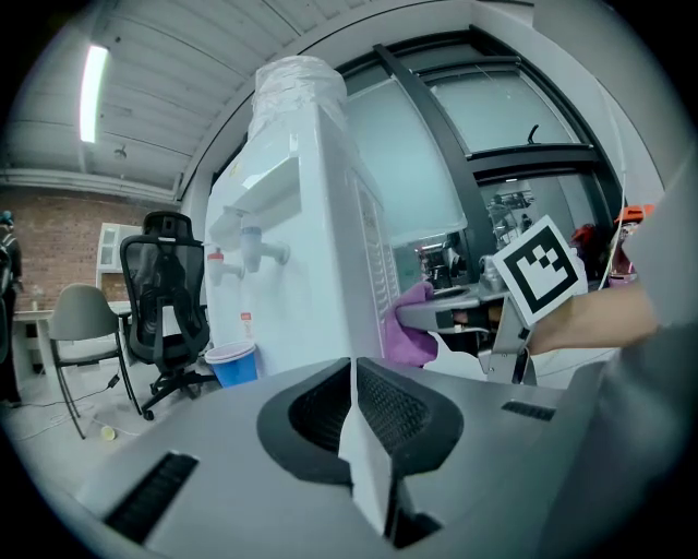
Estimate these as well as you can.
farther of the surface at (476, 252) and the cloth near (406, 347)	surface at (476, 252)
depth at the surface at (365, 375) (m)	0.09
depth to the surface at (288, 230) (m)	0.19
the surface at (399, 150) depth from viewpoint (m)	0.74
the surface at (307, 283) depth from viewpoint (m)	0.18
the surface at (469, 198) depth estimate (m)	0.55
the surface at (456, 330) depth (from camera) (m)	0.14
